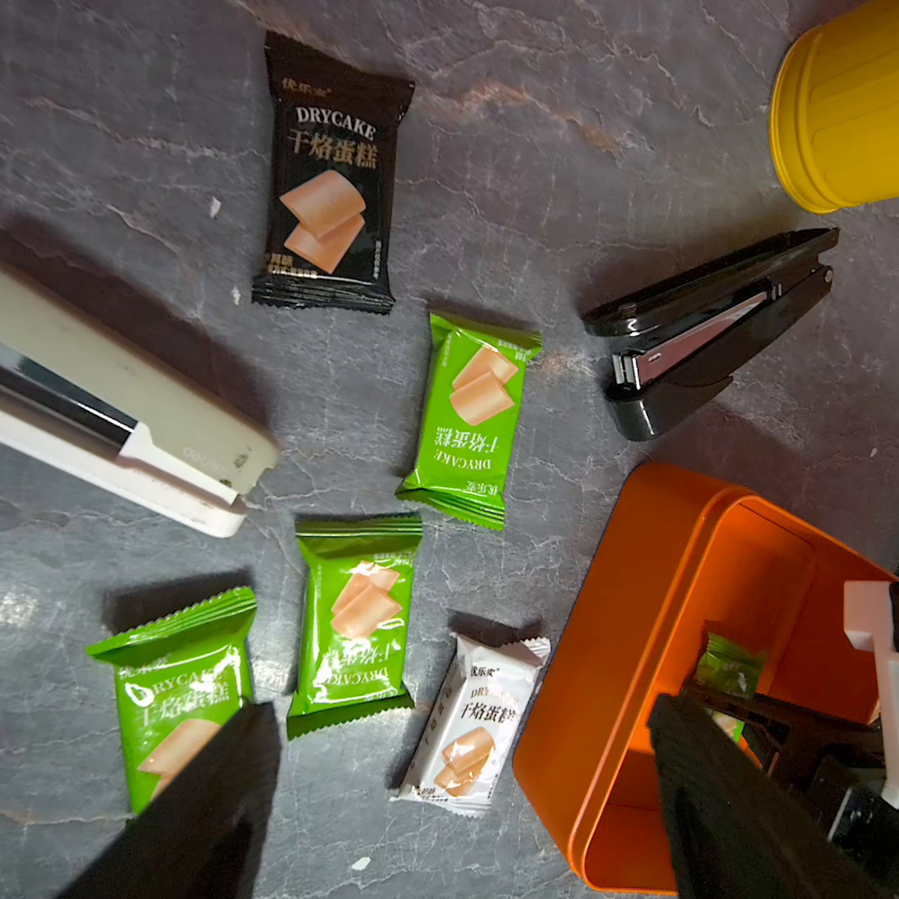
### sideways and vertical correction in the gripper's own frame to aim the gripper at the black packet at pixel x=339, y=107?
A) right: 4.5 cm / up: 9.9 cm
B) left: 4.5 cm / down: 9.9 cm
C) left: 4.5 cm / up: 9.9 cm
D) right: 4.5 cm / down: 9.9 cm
C) left: 4.5 cm / up: 9.9 cm

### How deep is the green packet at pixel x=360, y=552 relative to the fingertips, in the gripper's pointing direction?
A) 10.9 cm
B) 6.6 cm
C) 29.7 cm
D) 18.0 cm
A) 10.9 cm

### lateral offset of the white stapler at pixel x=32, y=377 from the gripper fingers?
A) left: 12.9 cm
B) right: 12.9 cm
A) left: 12.9 cm

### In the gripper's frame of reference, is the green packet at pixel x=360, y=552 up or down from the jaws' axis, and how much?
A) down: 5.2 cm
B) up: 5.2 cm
A) down: 5.2 cm

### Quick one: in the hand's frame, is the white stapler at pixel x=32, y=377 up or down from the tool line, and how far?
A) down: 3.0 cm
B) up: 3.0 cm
B) up: 3.0 cm

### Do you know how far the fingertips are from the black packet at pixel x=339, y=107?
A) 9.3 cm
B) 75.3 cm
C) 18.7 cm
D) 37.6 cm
C) 18.7 cm

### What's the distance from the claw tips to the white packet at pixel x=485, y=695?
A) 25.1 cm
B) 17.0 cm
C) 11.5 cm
B) 17.0 cm

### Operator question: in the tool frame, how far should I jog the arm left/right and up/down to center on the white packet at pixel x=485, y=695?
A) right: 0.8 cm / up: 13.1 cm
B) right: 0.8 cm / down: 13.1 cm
B) right: 0.8 cm / down: 13.1 cm

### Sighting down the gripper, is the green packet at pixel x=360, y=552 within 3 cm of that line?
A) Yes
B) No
B) No

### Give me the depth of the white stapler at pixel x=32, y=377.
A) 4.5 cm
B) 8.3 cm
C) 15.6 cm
C) 15.6 cm

